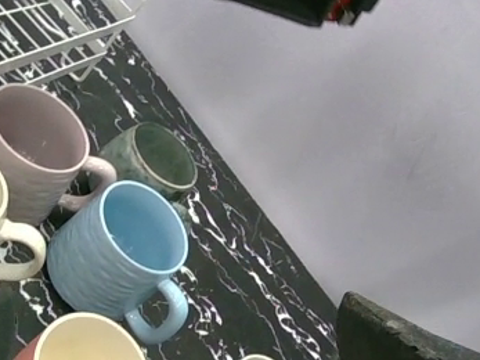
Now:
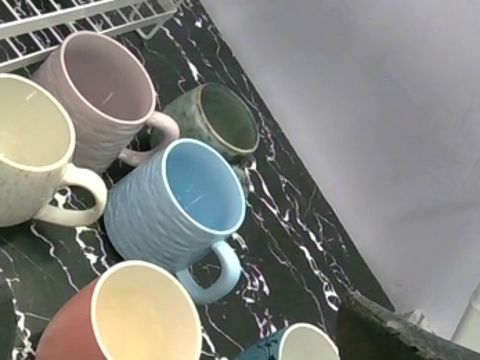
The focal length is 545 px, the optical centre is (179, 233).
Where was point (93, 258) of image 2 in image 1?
[39, 308]
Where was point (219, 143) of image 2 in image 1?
[156, 181]
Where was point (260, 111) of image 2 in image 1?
[199, 141]
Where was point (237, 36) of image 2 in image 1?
[171, 70]
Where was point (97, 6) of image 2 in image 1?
[26, 57]
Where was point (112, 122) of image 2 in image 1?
[46, 172]
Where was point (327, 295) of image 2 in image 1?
[280, 318]
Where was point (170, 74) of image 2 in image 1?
[106, 113]
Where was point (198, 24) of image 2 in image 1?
[131, 61]
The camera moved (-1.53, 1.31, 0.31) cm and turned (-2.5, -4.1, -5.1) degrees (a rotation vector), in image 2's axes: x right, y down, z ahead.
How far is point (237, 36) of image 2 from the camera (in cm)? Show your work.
In image 1: (171, 70)
Lens distortion: small
Without the rotation = (171, 70) rotated by (2.5, 4.1, 5.1) degrees = (226, 45)
Disparity in x = 226 - 237 = -11 px
Pixels from centre = 226 - 179 = 47 px
Depth = (focal length × move right - pixels from centre × move ahead) / disparity = (545 × (-1.53) - 47 × 0.31) / (-11) = (-833.85 - 14.57) / (-11) = -848.42 / (-11) = 77.1 cm
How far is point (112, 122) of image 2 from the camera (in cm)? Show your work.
In image 1: (46, 172)
Lens distortion: small
Without the rotation = (46, 172) rotated by (2.5, 4.1, 5.1) degrees = (93, 139)
Disparity in x = 93 - 112 = -19 px
Pixels from centre = 93 - 179 = -86 px
Depth = (focal length × move right - pixels from centre × move ahead) / disparity = (545 × (-1.53) - (-86) × 0.31) / (-19) = (-833.85 - (-26.66)) / (-19) = -807.19 / (-19) = 42.5 cm
